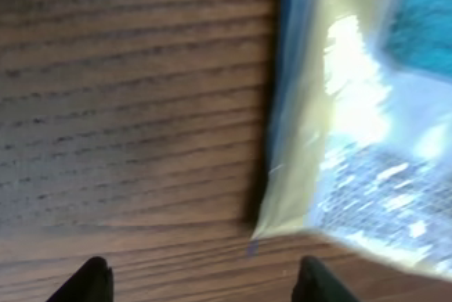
Distance the end effector must still advance to draw even with the packet? Tell me briefly.
6.4cm.
Tell me the up/down offset of the packet relative to the end effector's line of sight in the wrist image. Tell me briefly.
3.2cm up.
gripper has to go left to reach the packet? Reply YES or NO.
NO
